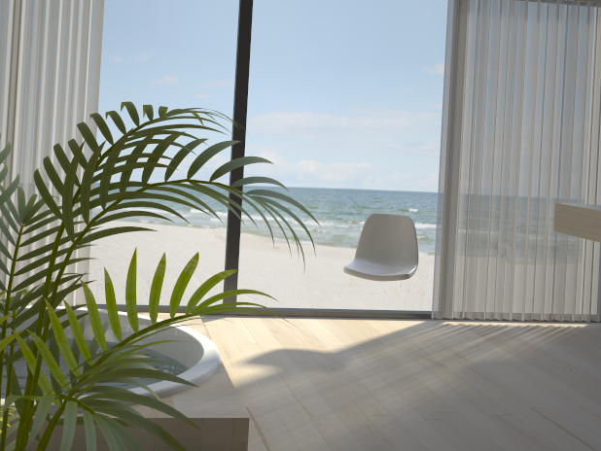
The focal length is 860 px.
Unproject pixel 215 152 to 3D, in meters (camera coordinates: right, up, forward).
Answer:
(-0.15, 0.13, 1.54)

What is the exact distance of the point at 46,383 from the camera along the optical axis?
142cm

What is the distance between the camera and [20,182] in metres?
4.77

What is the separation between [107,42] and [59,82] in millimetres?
10366

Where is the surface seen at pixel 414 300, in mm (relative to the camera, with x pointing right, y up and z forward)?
(2033, -1324, 15846)

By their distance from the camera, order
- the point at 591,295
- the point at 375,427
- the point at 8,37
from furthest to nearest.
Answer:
1. the point at 591,295
2. the point at 8,37
3. the point at 375,427

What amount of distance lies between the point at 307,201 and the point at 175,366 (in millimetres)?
11725

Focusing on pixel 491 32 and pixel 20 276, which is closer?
pixel 20 276

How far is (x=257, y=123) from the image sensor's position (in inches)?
607

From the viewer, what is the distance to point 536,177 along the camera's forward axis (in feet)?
17.9

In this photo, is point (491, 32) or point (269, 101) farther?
point (269, 101)

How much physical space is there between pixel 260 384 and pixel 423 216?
12.1 metres

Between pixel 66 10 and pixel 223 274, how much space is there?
12.7 ft

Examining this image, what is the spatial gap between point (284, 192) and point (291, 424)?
12.3m

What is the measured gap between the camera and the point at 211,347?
3.84m

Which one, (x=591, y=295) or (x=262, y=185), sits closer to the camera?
(x=591, y=295)

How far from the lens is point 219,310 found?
4.43 feet

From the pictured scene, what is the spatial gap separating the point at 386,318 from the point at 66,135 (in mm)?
2240

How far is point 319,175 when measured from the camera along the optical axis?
51.2ft

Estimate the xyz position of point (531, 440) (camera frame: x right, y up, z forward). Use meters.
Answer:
(0.87, -0.80, 3.44)

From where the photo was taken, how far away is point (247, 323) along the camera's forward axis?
16.7ft

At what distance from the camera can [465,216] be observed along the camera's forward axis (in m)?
5.38

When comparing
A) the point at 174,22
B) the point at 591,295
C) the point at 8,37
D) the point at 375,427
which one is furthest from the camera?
the point at 174,22
